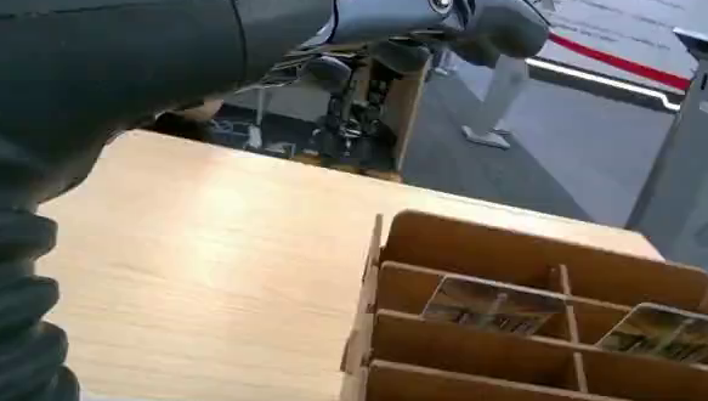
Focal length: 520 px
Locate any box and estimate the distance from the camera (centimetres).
(550,390), 21.5 centimetres
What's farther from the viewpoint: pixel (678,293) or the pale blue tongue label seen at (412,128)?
I don't see a pale blue tongue label.
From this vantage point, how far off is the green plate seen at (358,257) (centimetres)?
I can't find the green plate in this picture.
